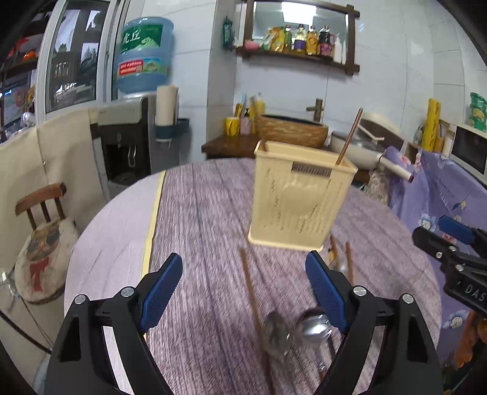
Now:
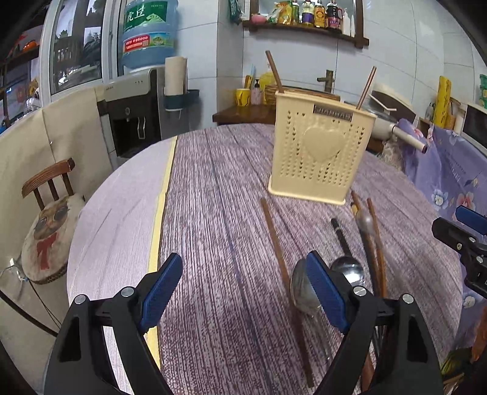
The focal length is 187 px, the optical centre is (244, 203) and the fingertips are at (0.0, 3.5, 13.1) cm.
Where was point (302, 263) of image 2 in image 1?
[272, 316]
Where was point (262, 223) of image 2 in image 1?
[240, 273]
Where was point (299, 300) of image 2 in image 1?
[269, 345]
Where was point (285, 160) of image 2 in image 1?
[264, 212]
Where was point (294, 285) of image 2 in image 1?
[266, 332]
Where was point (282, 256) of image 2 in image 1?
[256, 306]
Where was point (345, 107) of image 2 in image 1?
[325, 163]
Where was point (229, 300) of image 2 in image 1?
[208, 344]
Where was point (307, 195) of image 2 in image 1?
[285, 244]
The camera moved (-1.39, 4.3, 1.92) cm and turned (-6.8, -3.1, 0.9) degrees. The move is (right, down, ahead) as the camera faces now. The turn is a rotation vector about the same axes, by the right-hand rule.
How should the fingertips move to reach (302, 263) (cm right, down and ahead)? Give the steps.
Match in image 1: (272, 316)
Lens distortion: too large to triangulate
Estimated depth: about 16.9 cm
Right of the camera: about 5.7 cm
Down from the camera: about 5.8 cm
From the fingertips = (right, down, depth) - fingertips = (5.7, 5.8, 16.9) - (0.0, 3.5, 13.1) = (5.7, 2.3, 3.8) cm
Between the fingers? no
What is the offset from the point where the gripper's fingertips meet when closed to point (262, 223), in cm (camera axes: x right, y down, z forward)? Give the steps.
Match in image 1: (240, 273)
Lens distortion: too large to triangulate
Estimated depth: about 24.2 cm
Right of the camera = (x - centre x) * depth / focal length = (262 - 244) * 24.2 / 187 = 2.3 cm
Down from the camera = (y - centre y) * depth / focal length = (223 - 203) * 24.2 / 187 = 2.6 cm
From the fingertips = (right, down, depth) - fingertips = (2.3, 2.6, 24.2) - (0.0, 3.5, 13.1) = (2.3, -0.9, 11.1) cm
Between the fingers? no
